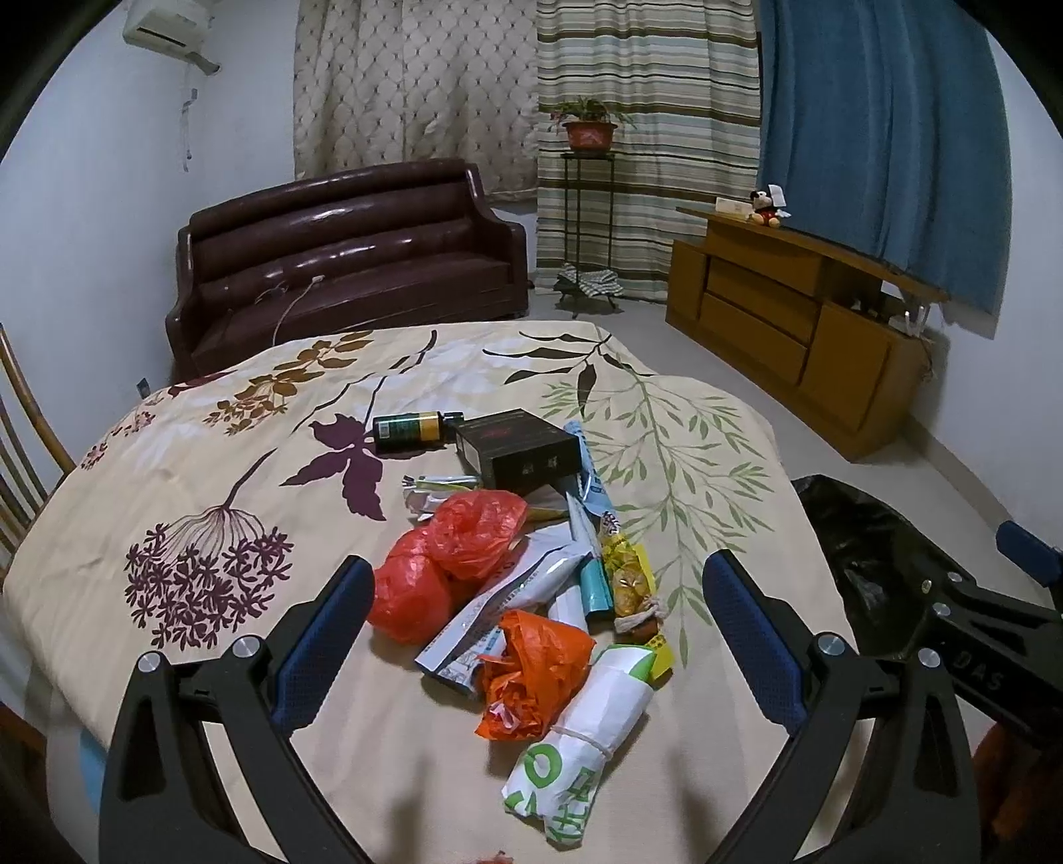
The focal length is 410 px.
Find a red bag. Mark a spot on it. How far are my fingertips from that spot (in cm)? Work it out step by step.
Where the fingertips would meet: at (537, 554), depth ≈ 13.1 cm
Red bag: at (474, 526), depth ≈ 18.8 cm
Ahead = object depth − fingertip depth = 18.8 − 13.1 = 5.7 cm
Right of the fingertips ≈ -3.0 cm
Down from the fingertips ≈ 0.2 cm
Total distance = √(ahead² + right² + down²) = √(5.7² + (-3.0)² + 0.2²) = 6.4 cm
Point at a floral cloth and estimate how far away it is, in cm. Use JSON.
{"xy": [223, 502], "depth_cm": 24.7}
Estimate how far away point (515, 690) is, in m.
0.132
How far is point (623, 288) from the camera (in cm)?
239.3
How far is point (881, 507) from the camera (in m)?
0.371
